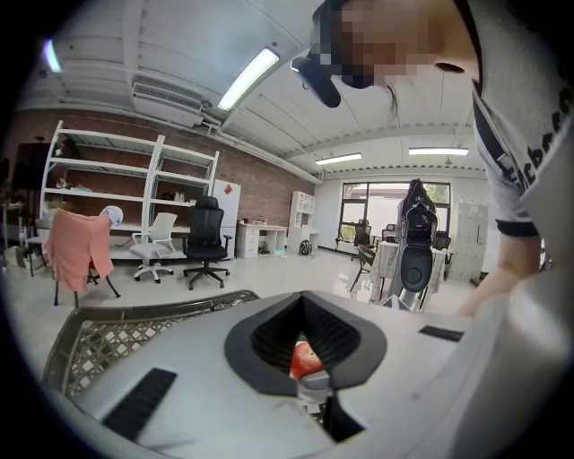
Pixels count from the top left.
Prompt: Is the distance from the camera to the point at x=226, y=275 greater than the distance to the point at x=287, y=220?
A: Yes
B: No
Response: B

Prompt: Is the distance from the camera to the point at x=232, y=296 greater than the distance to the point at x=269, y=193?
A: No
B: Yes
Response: A

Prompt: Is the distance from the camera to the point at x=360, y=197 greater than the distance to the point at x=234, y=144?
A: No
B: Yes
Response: B

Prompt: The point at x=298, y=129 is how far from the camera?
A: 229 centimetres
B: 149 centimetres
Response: A

